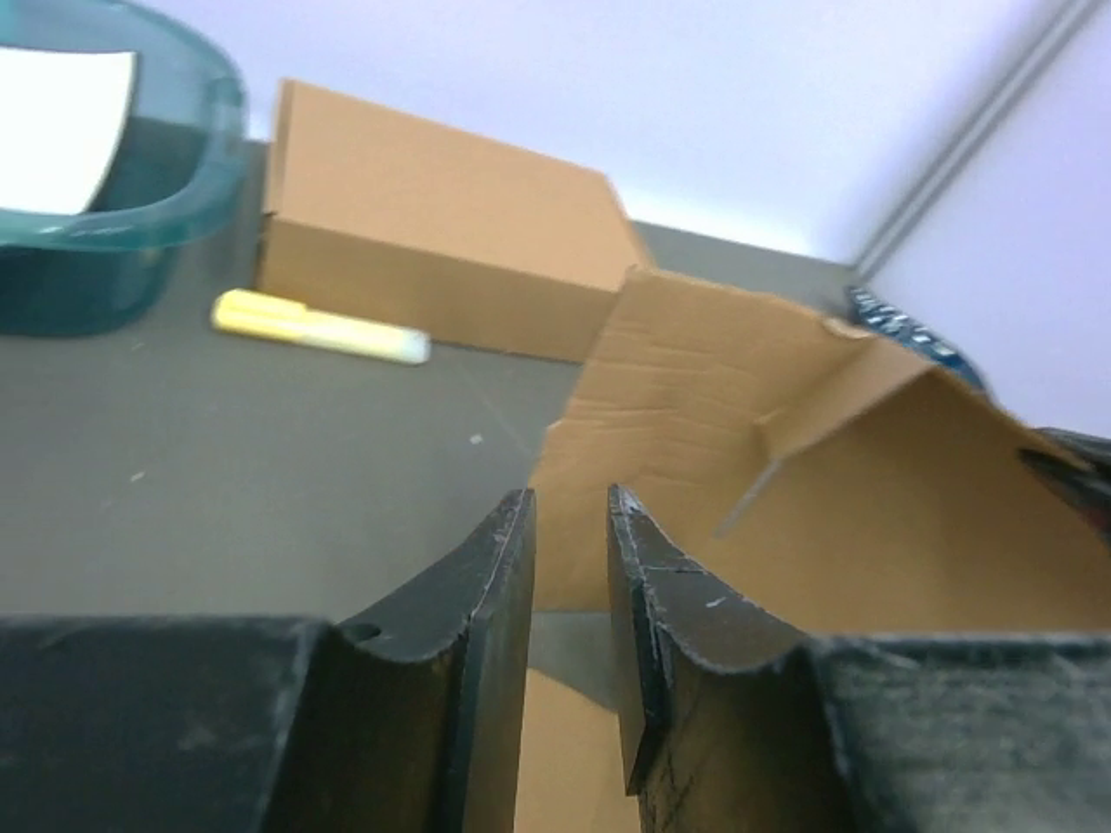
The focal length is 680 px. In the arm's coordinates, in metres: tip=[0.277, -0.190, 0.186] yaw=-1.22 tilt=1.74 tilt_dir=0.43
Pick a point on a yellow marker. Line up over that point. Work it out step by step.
Yellow marker: pixel (240, 311)
Going straight down, the gripper lands at: (390, 792)
Gap right in the image: about -0.138 m
Gap up in the image: about 0.217 m
Image right, in the arm's axes = (cos(yaw), sin(yaw)) = (cos(-1.22), sin(-1.22)) = (0.344, -0.939)
Image up, in the arm's axes = (-sin(yaw), cos(yaw)) = (0.939, 0.344)
Move = gap right * image right + gap up * image up = -0.138 * (0.344, -0.939) + 0.217 * (0.939, 0.344) = (0.156, 0.204) m
New position = tip + move = (0.277, -0.190) + (0.156, 0.204) = (0.433, 0.014) m
Distance to move = sqrt(0.156^2 + 0.204^2) = 0.257 m
Already lined up (within 0.02 m)? 0.257 >= 0.02, so no
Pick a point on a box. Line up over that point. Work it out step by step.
Box: pixel (410, 221)
Going straight down, the gripper lands at: (390, 792)
Gap right in the image: about -0.069 m (measured parallel to the ground, though from here the point appears right of the landing spot)
Gap up in the image: about 0.288 m
Image right, in the arm's axes = (cos(yaw), sin(yaw)) = (cos(-1.22), sin(-1.22)) = (0.344, -0.939)
Image up, in the arm's axes = (-sin(yaw), cos(yaw)) = (0.939, 0.344)
Move = gap right * image right + gap up * image up = -0.069 * (0.344, -0.939) + 0.288 * (0.939, 0.344) = (0.247, 0.164) m
New position = tip + move = (0.277, -0.190) + (0.247, 0.164) = (0.524, -0.026) m
Distance to move = sqrt(0.247^2 + 0.164^2) = 0.296 m
Already lined up (within 0.02 m)? 0.296 >= 0.02, so no
